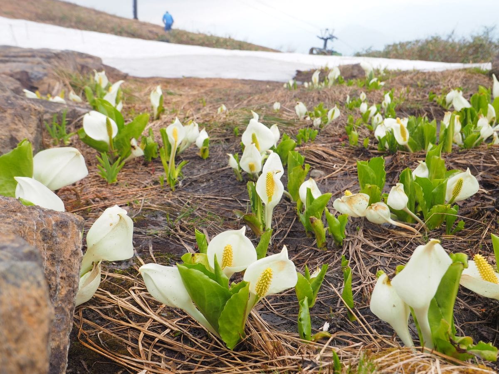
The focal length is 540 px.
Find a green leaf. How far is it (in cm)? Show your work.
Pixel: (234, 317)
Opposite edges: (227, 347), (243, 281)
Apparent size = √((243 − 227)² + (347 − 281)²) = 68 px
Physical size ≈ 11.0 cm
Depth = focal length × physical size / apparent size = 540 × 11.0 / 68 = 87.4 cm
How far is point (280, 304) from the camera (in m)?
1.08
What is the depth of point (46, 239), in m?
0.83
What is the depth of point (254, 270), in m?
0.87
